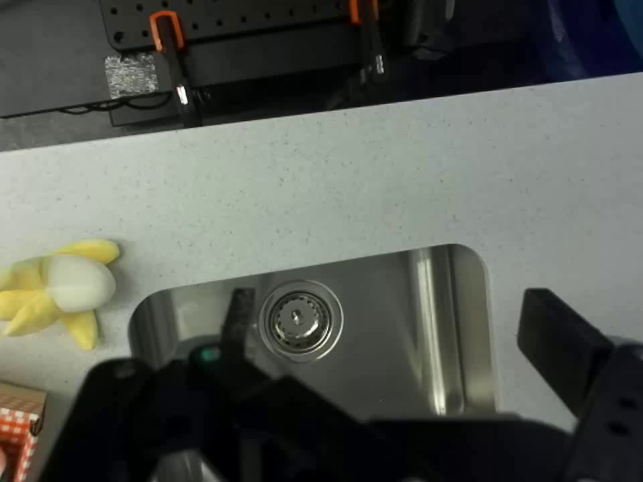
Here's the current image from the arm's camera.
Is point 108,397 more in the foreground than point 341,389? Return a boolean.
True
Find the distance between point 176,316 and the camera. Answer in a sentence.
It's roughly 62.4 centimeters from the lens.
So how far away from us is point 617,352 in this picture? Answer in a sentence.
That's 12.1 centimeters.
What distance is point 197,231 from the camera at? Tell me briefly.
Around 48.1 centimeters.
